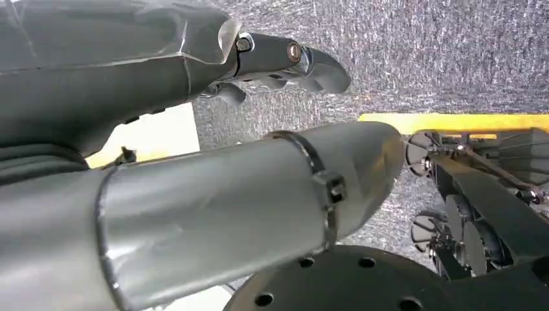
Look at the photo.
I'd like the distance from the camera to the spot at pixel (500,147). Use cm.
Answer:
41.8 cm
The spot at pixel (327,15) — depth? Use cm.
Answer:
55.9 cm
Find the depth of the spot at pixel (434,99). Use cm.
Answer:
48.0 cm
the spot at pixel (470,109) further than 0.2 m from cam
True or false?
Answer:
true
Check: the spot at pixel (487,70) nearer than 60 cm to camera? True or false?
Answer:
true
